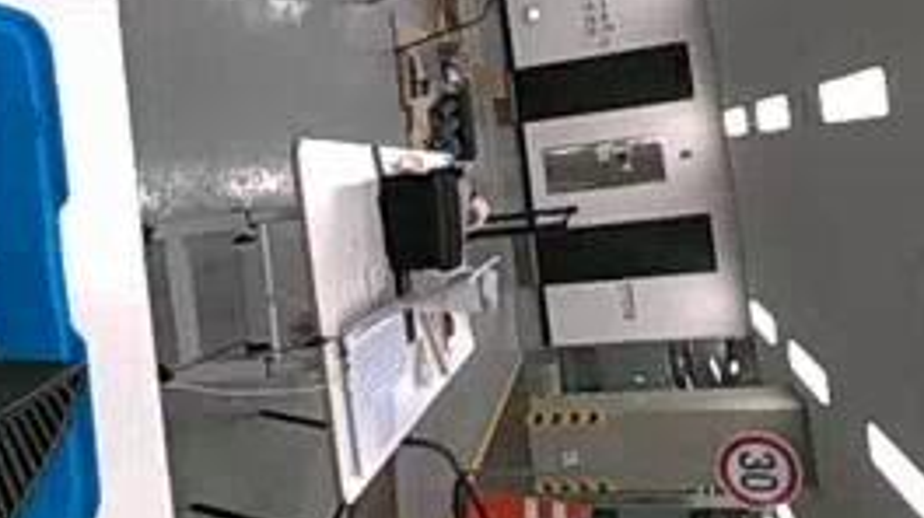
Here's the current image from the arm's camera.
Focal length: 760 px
(1) Turn the photo upside down with a half-turn. Is the round sign at (x=761, y=470) then to the right or left of the traffic cone at (x=523, y=512)?
Solution: Left
(2) Suppose the arm on whichever side of the frame is closer handles the round sign at (x=761, y=470). Is that the left-side arm?
Solution: No
